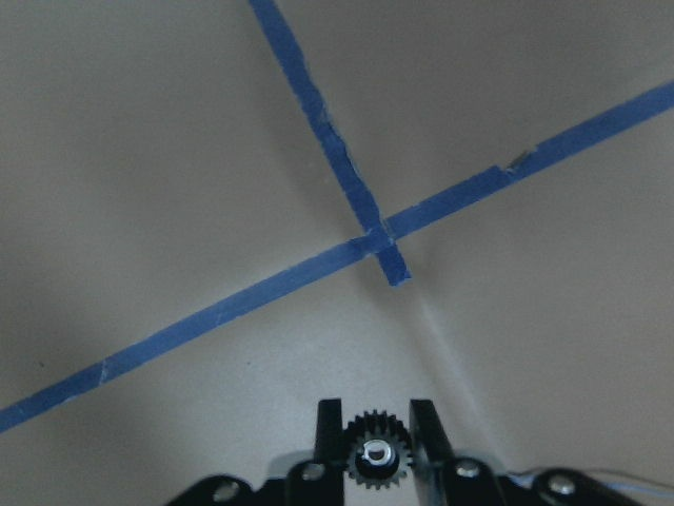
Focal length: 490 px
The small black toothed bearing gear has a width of 1.6 centimetres.
